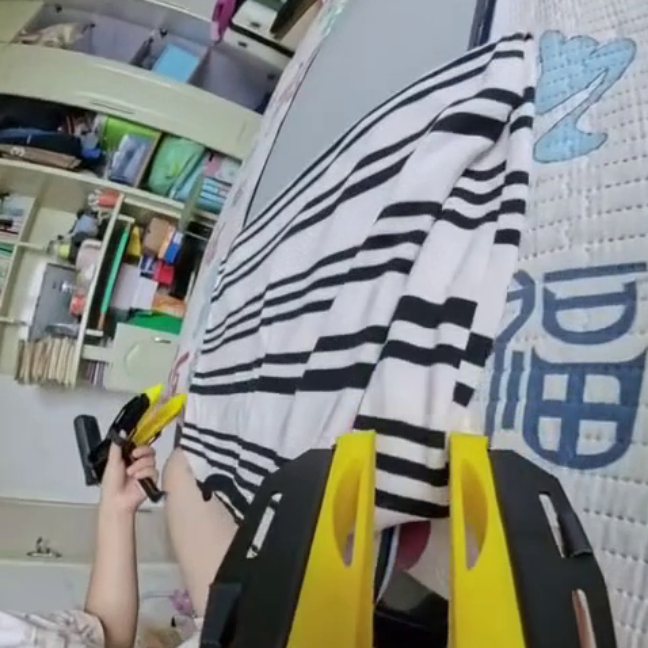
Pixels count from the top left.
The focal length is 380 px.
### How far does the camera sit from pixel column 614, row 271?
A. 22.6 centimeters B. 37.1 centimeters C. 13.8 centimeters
C.

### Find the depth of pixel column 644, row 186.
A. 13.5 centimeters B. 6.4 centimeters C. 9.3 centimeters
A.

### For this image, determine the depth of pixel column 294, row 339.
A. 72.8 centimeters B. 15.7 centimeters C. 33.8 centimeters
C.

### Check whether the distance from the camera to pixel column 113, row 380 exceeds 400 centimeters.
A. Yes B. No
B.

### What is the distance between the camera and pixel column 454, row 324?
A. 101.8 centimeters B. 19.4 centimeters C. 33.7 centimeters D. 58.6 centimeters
B.

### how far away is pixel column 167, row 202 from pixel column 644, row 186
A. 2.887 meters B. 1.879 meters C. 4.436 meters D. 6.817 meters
A.

